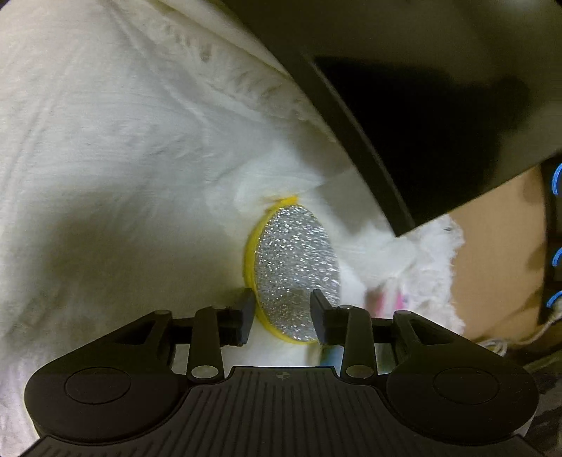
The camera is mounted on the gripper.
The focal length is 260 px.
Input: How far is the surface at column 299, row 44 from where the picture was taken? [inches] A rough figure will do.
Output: 5 in.
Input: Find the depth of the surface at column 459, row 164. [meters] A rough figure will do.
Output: 0.15 m.
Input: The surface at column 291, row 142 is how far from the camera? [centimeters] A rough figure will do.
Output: 20 cm.
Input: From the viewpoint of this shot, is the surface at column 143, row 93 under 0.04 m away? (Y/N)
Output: N.
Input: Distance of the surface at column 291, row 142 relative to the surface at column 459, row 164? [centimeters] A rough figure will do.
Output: 13 cm.
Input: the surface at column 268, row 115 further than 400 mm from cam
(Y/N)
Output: N.
